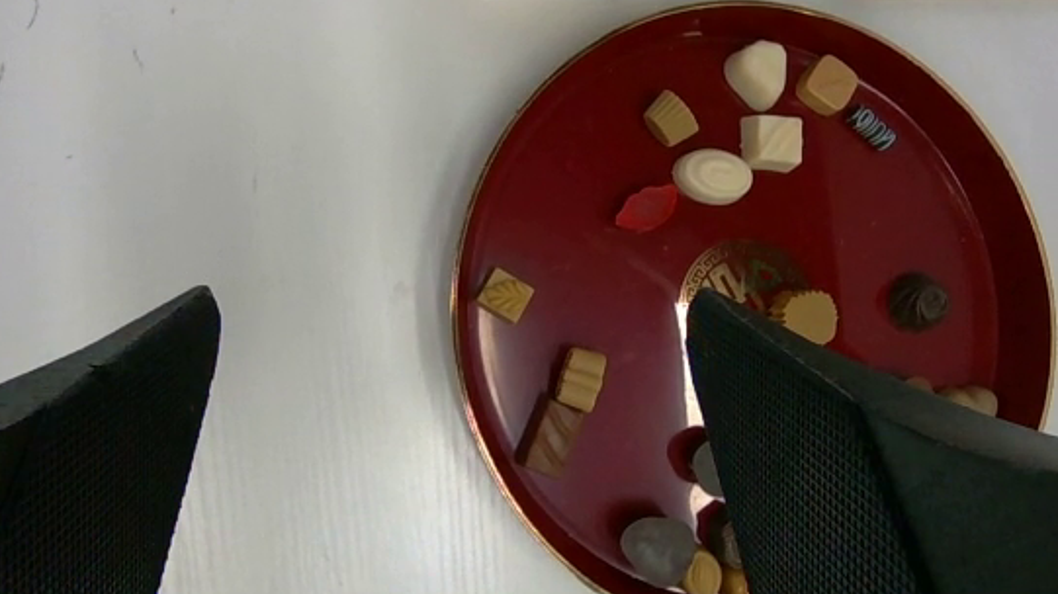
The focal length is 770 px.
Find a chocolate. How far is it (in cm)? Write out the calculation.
Position in the image: (710, 176)
Edge pixels: (673, 176), (751, 176)
Apparent size = 751 - 673 = 78 px
Real size ≈ 3.9 cm
Depth = focal length · real size / apparent size = 770 · 3.9 / 78 = 38.5 cm
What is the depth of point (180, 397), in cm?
13.0
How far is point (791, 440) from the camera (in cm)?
10.5
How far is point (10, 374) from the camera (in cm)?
33.8
